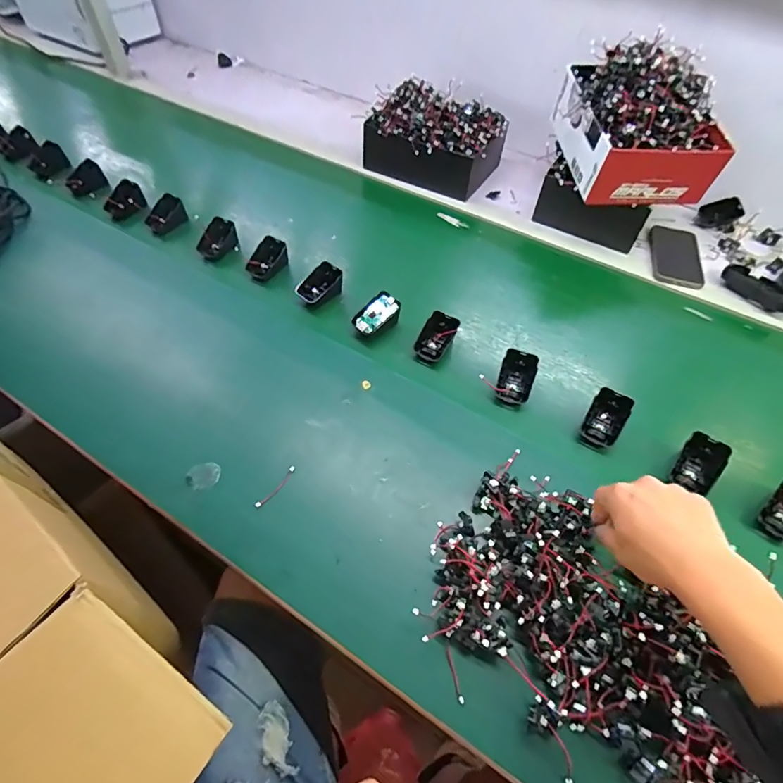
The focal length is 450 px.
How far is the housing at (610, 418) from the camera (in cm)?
54.9
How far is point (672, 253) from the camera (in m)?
0.77
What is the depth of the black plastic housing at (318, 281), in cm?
67.8
